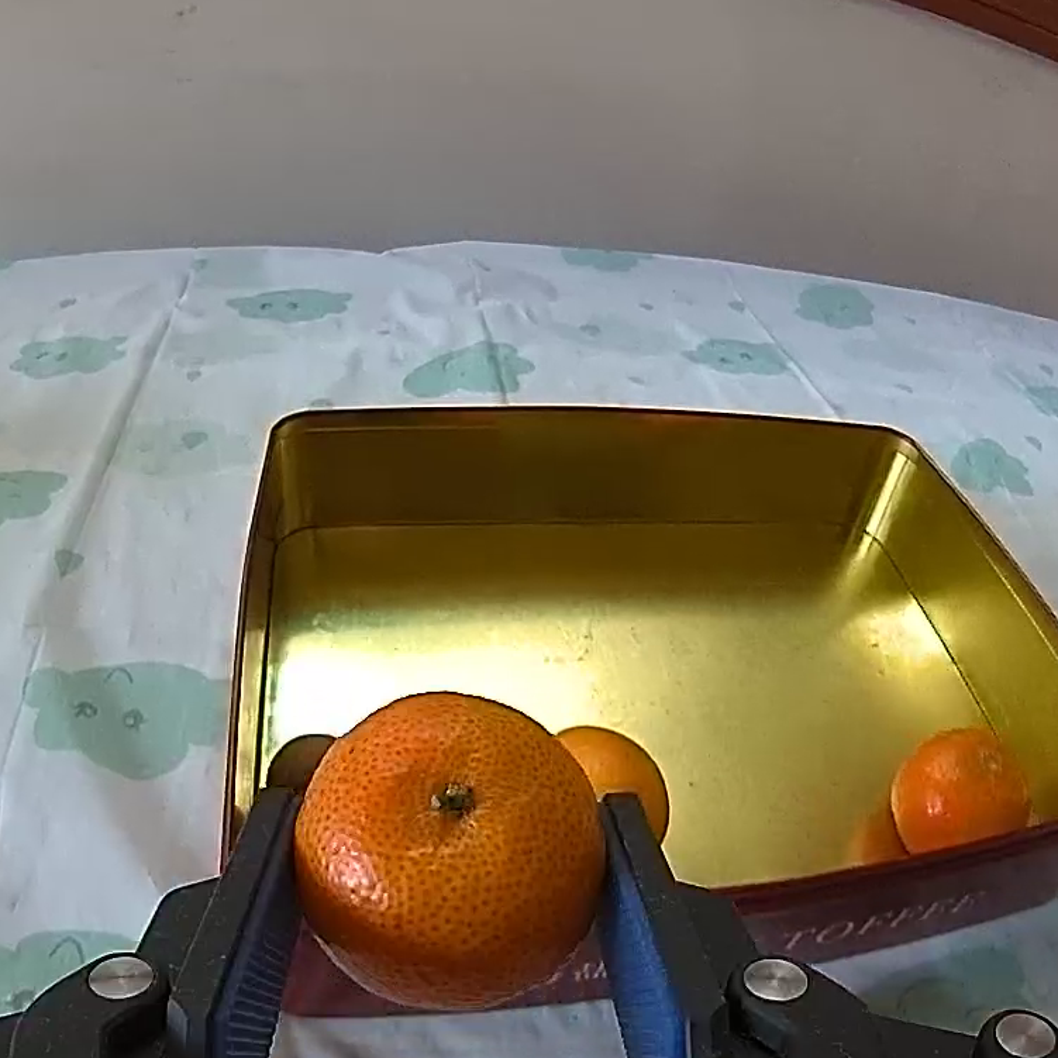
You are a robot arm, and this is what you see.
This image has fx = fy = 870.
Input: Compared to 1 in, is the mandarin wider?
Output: Yes
